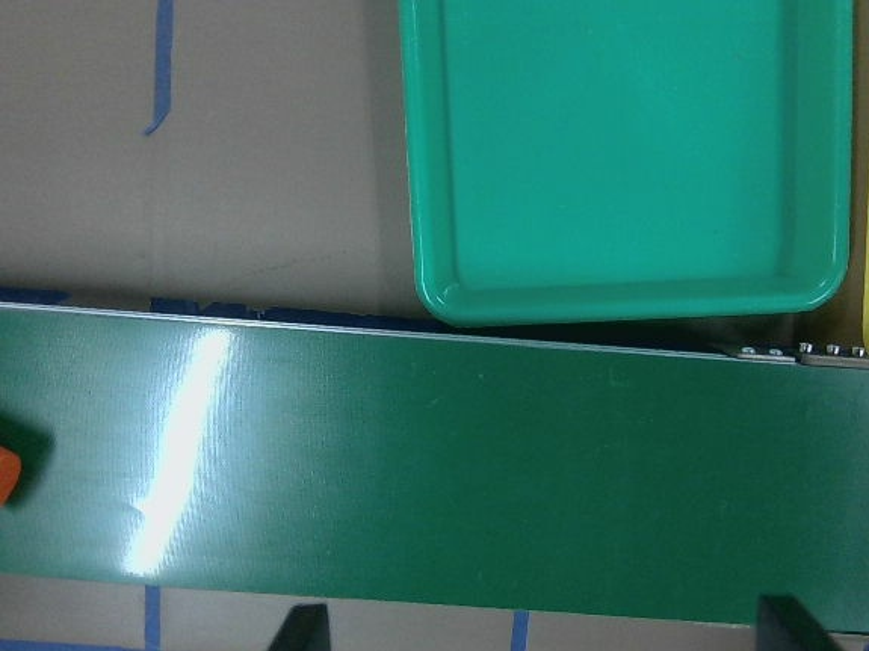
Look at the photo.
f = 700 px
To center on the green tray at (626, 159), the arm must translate right.
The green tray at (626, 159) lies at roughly 42.1 cm from the camera.
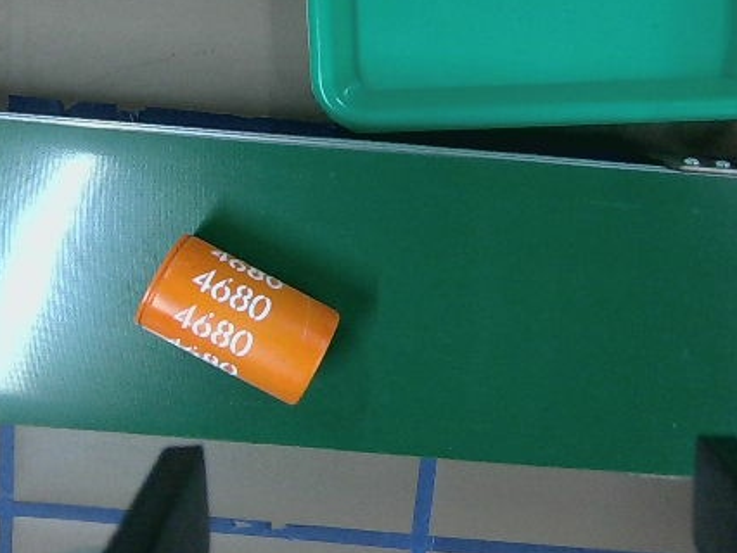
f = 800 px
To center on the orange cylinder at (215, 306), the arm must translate left.
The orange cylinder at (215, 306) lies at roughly 36.1 cm from the camera.
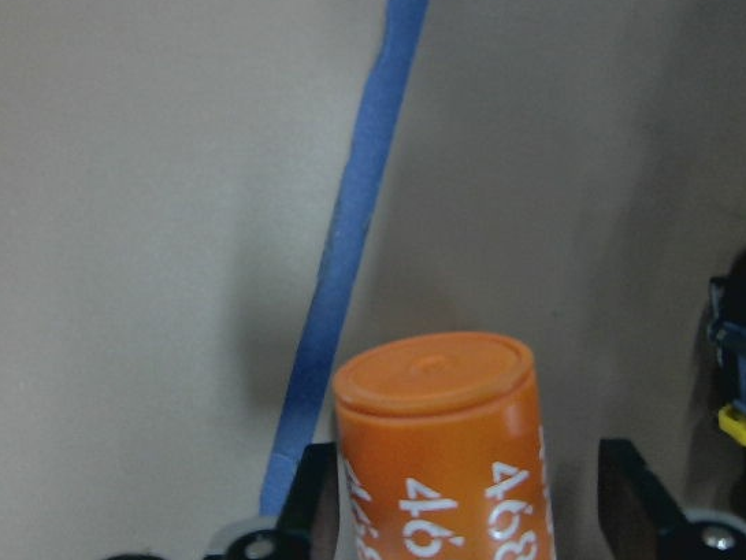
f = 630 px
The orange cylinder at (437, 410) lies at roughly 12.6 cm from the camera.
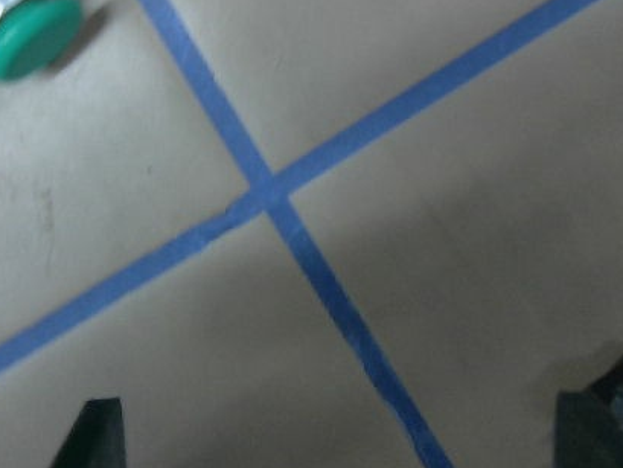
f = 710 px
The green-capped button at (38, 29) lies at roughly 22.8 cm from the camera.
